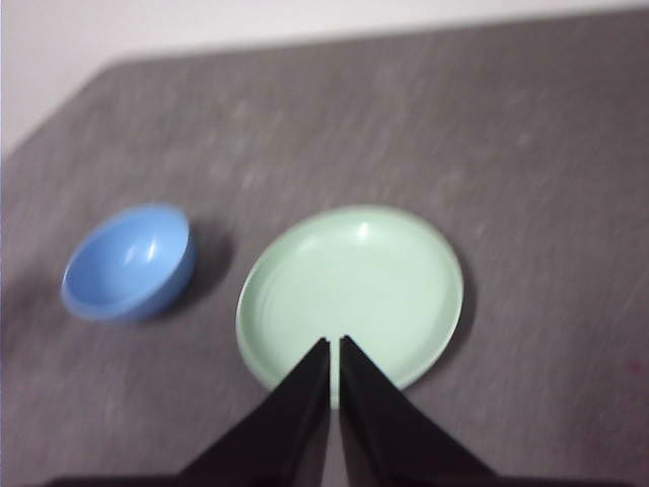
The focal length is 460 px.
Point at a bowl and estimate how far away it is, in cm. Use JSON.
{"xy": [130, 262], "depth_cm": 51.1}
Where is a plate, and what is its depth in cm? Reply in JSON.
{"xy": [350, 294], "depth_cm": 42.4}
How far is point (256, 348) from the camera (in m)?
0.394
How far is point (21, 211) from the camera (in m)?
0.663
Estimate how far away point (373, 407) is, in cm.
8.4
